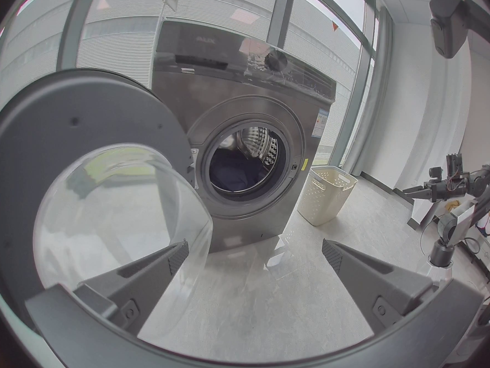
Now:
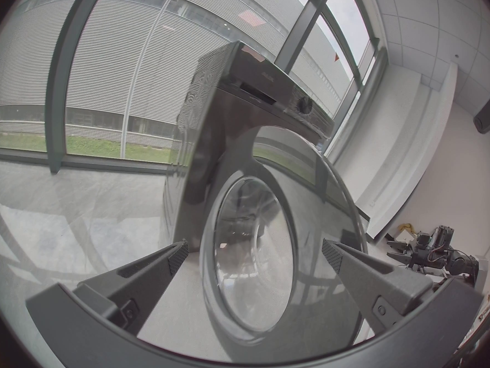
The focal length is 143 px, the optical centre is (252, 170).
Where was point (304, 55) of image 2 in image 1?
[295, 30]
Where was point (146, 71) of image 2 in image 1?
hidden
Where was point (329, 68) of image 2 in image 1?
[330, 39]
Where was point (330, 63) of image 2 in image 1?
[329, 34]
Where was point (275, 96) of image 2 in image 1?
[224, 58]
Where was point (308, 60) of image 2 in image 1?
[302, 36]
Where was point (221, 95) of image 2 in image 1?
[158, 76]
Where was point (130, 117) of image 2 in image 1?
hidden
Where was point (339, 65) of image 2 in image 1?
[341, 34]
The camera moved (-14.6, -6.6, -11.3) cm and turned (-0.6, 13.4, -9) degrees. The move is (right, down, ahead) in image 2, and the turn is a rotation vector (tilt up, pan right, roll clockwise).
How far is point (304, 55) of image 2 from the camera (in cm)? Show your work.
In image 1: (295, 30)
Lens distortion: too large to triangulate
Estimated depth ≈ 109.3 cm
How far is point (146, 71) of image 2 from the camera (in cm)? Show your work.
In image 1: hidden, so can't triangulate
Estimated depth ≈ 63.9 cm
